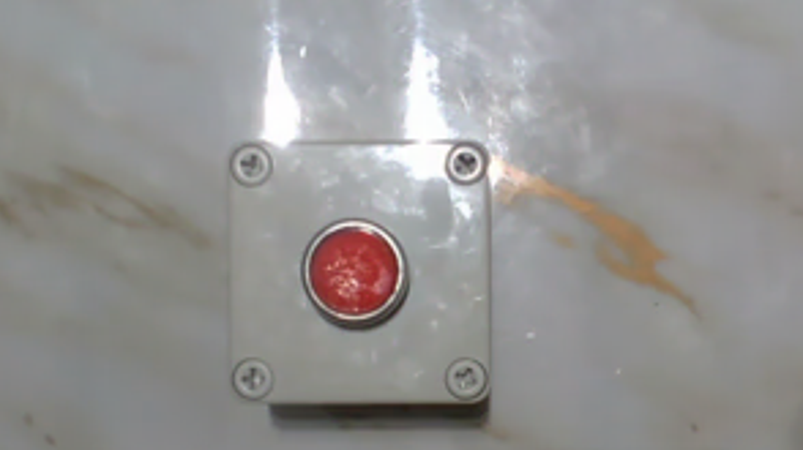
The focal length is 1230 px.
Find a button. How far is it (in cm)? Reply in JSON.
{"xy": [353, 268], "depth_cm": 33.6}
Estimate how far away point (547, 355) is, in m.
0.427
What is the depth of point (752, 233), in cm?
42.6
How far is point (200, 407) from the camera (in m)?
0.427
